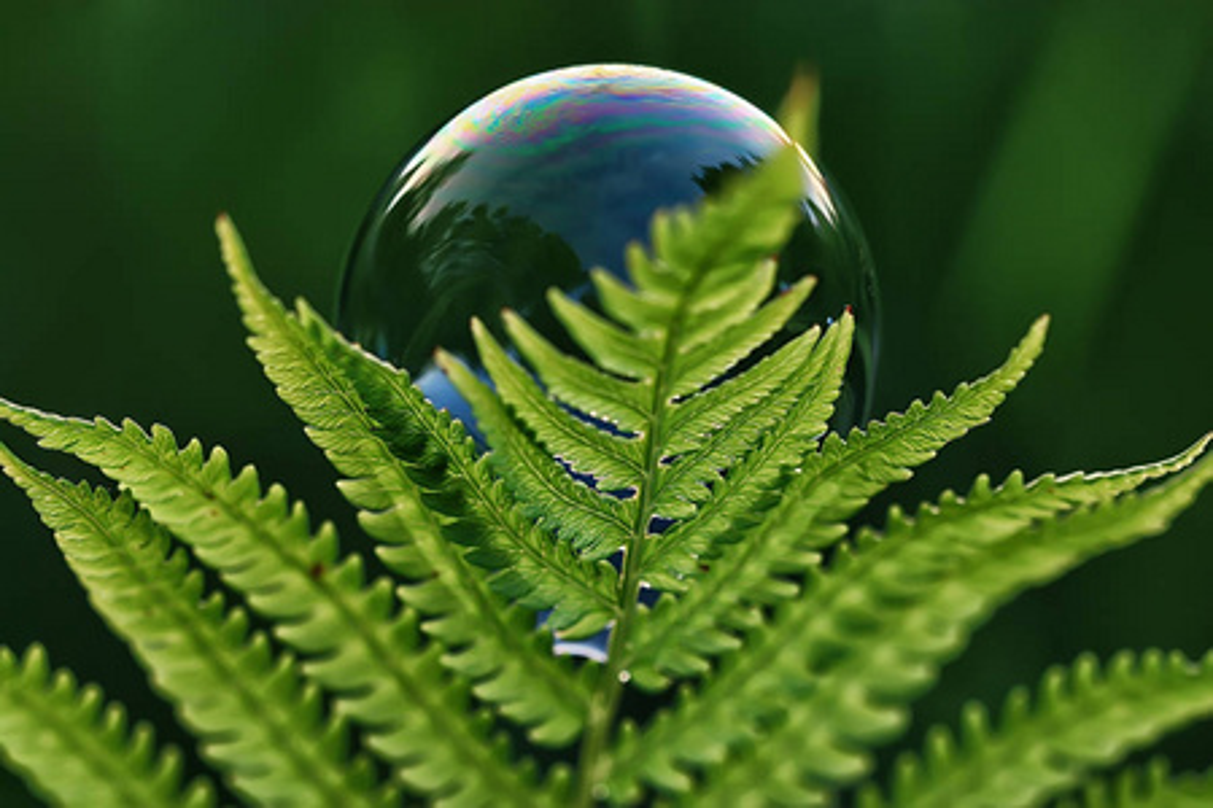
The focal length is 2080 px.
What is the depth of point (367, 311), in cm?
25.7
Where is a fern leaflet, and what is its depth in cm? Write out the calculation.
Location: (413, 507)
Endpoints: (219, 227), (580, 723)
Span in pixels = √((580 - 219)² + (723 - 227)²) = 613 px
Real span ≈ 5.1 cm
Distance = focal length · real span / span in pixels = 2080 · 5.1 / 613 = 17.3 cm
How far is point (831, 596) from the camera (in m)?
0.147
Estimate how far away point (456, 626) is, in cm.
15.9
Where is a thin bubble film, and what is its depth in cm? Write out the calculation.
Location: (575, 216)
Endpoints: (359, 238), (834, 189)
Span in pixels = √((834 - 359)² + (238 - 189)²) = 478 px
Real span ≈ 5.6 cm
Distance = focal length · real span / span in pixels = 2080 · 5.6 / 478 = 24.4 cm
